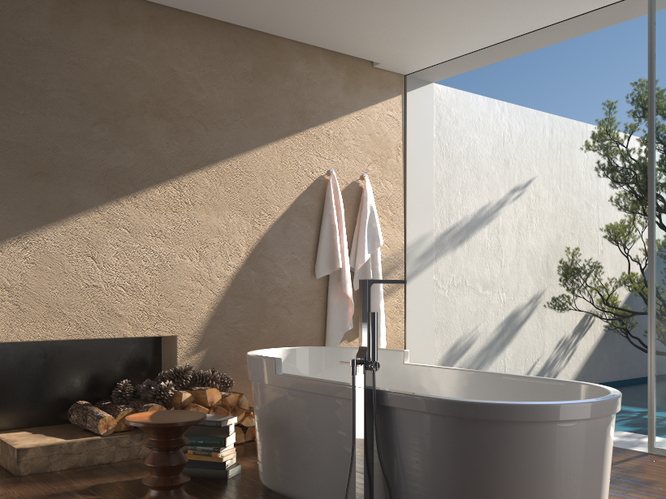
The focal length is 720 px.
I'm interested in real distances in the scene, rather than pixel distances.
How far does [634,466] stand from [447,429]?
2.18 m

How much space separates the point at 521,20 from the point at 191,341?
3.30 metres

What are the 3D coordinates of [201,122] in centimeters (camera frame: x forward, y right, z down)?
(526, -94, -92)

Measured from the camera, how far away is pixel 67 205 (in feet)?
15.2

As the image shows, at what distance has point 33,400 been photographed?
465 centimetres

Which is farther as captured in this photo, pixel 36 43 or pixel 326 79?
pixel 326 79

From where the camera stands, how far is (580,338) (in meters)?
8.07

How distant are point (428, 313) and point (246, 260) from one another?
78.3 inches

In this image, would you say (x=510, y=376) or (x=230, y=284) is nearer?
(x=510, y=376)

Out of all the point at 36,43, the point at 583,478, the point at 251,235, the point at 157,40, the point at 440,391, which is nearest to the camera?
the point at 583,478

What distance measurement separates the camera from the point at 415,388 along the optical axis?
3908 mm

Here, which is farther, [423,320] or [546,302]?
[546,302]

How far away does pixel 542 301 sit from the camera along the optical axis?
302 inches

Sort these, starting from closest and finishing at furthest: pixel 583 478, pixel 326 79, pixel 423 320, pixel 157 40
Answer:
pixel 583 478, pixel 157 40, pixel 326 79, pixel 423 320

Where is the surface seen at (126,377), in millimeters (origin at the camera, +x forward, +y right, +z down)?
(5043, -1459, 907)

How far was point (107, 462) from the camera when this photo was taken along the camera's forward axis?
169 inches

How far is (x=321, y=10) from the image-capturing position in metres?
5.09

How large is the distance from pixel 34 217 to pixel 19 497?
1749 millimetres

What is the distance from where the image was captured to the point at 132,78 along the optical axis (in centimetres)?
496

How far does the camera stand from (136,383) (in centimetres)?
508

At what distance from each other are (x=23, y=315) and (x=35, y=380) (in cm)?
51

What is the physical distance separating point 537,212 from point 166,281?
4304mm

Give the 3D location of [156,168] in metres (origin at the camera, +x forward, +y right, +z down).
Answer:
(5.02, -1.22, -0.56)
